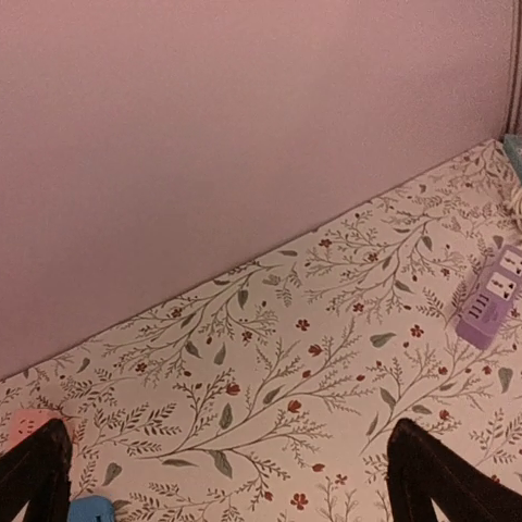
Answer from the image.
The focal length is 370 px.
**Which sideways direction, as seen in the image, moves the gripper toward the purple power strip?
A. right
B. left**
A

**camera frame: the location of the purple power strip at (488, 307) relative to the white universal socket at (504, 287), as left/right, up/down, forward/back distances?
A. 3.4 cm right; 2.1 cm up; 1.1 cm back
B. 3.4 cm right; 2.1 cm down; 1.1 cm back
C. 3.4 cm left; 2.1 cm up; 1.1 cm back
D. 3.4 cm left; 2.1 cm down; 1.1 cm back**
D

